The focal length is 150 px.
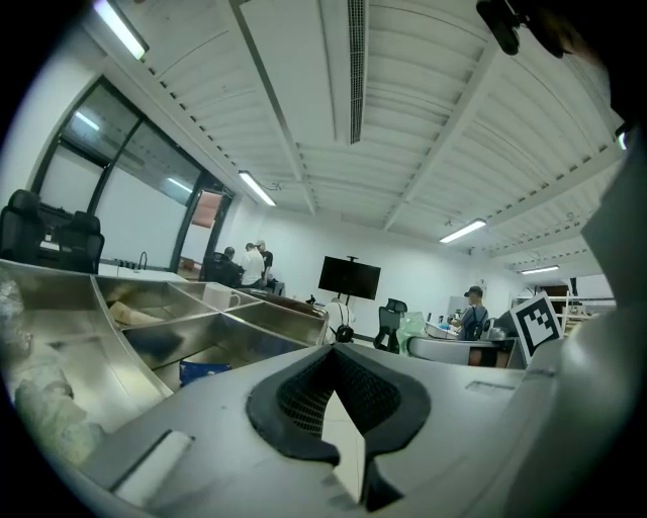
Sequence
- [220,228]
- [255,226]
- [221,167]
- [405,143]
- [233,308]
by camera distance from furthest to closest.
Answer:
[255,226] → [220,228] → [221,167] → [405,143] → [233,308]

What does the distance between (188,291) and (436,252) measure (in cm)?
446.0

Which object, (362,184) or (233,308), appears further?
(362,184)

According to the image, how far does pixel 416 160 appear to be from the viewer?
5.153 feet

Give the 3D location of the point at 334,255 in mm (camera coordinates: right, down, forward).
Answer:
(190, -111, 3516)

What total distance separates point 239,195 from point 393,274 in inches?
163.04

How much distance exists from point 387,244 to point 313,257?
180.3 centimetres

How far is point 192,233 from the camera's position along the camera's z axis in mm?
2562

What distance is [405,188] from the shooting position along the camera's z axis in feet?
7.098

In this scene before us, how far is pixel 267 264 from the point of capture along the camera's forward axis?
3025mm

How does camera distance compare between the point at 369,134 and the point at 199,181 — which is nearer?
the point at 369,134

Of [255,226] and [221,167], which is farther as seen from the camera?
[255,226]

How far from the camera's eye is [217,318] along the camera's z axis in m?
0.261

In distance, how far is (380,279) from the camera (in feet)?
11.115

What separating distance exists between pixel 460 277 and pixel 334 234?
3.560 metres

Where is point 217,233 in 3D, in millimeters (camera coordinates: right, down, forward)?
(-2473, -620, 3034)

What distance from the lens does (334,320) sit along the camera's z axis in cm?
222.3

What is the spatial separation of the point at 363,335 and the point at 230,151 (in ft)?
14.884

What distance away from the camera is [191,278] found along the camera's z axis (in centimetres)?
259.4

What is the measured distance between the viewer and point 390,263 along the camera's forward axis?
344.2cm

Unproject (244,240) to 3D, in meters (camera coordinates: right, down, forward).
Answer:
(-2.030, -0.496, 3.498)

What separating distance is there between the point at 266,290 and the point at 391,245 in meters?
3.061

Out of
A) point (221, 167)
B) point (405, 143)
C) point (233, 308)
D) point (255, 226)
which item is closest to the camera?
point (233, 308)
